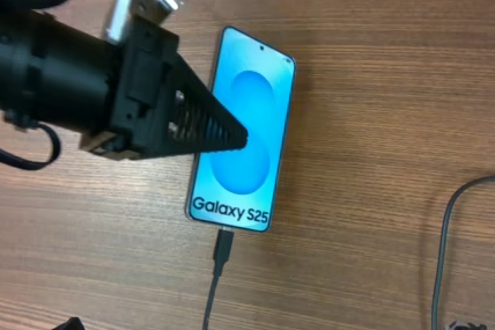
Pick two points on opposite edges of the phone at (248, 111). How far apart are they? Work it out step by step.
Physical size: about 14.4 cm
Edge pixels: (226, 224), (262, 43)
Size in the image = sqrt((262 - 226)^2 + (224 - 43)^2) = 185 px
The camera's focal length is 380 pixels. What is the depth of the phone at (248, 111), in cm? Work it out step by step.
Distance = focal length * physical size / size in the image = 380 * 14.4 / 185 = 29.6 cm
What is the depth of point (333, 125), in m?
0.321
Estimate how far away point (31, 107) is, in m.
0.196
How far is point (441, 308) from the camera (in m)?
0.292
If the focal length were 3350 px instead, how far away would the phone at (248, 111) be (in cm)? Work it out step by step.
Distance = focal length * physical size / size in the image = 3350 * 14.4 / 185 = 260.8 cm
